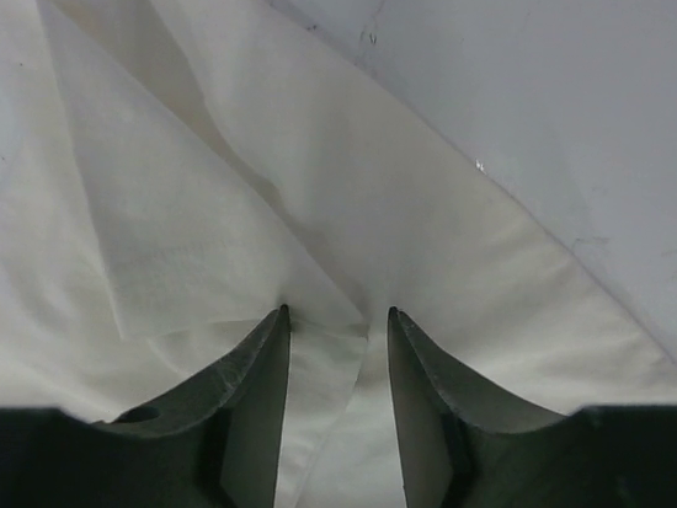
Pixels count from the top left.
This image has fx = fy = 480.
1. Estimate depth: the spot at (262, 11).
It's roughly 12.7 cm from the lens.
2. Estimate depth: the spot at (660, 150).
It's roughly 12.6 cm from the lens.
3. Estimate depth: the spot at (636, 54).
It's roughly 11.9 cm from the lens.
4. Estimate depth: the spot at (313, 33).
It's roughly 12.7 cm from the lens.
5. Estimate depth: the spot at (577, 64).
It's roughly 12.2 cm from the lens.
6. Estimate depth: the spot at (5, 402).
It's roughly 18.8 cm from the lens.
